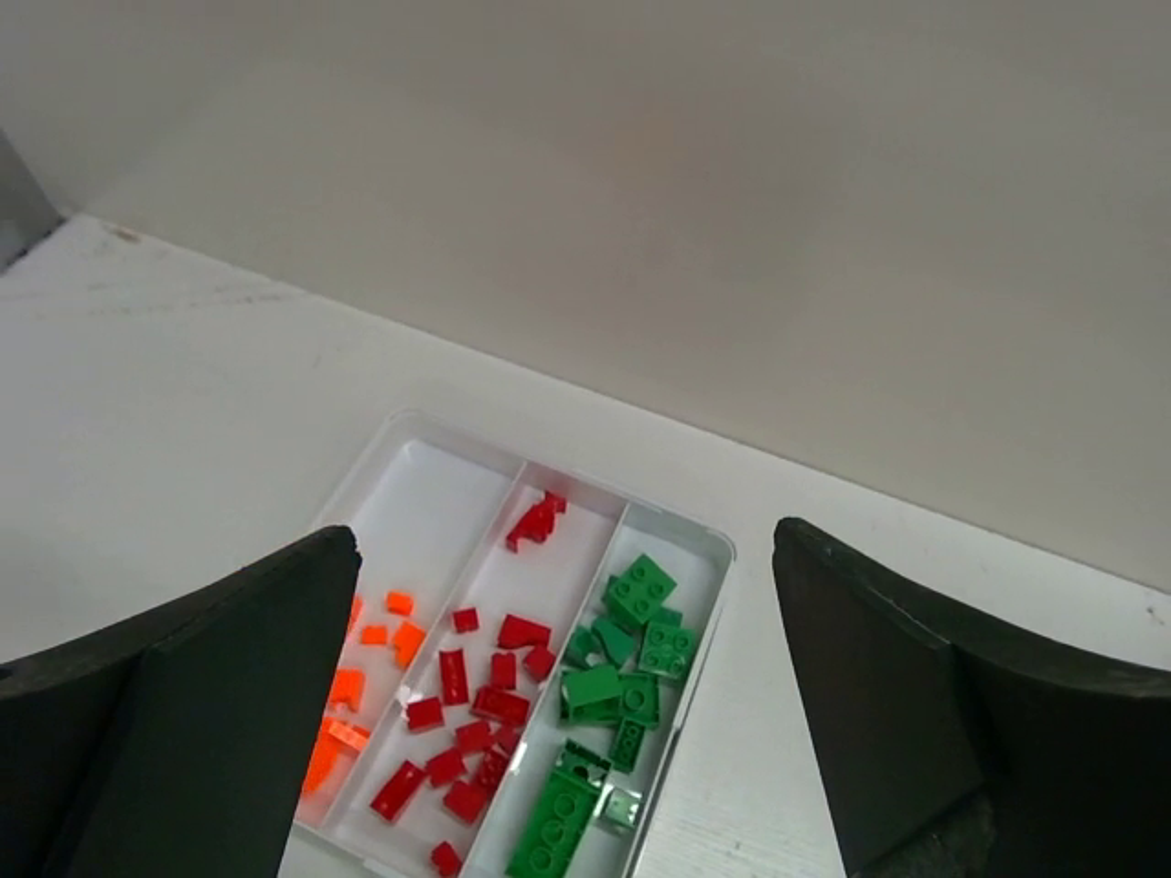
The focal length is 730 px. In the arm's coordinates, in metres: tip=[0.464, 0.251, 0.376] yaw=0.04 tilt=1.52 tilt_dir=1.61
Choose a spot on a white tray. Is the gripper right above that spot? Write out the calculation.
White tray: pixel (432, 498)
Going straight down, the gripper lands at: (525, 822)
Gap right in the picture ≈ -0.079 m
Gap up in the picture ≈ 0.217 m
Picture right, in the arm's axes = (cos(yaw), sin(yaw)) = (cos(0.04), sin(0.04)) = (0.999, 0.040)
Picture up, in the arm's axes = (-sin(yaw), cos(yaw)) = (-0.040, 0.999)
Move = gap right × picture right + gap up × picture up = -0.079 × (0.999, 0.040) + 0.217 × (-0.040, 0.999) = (-0.088, 0.214) m
New position = tip + move = (0.464, 0.251) + (-0.088, 0.214) = (0.376, 0.465) m
Length of the move = √((-0.088)² + 0.214²) = 0.231 m
Lined up (within 0.02 m)? 0.231 ≥ 0.02, so no
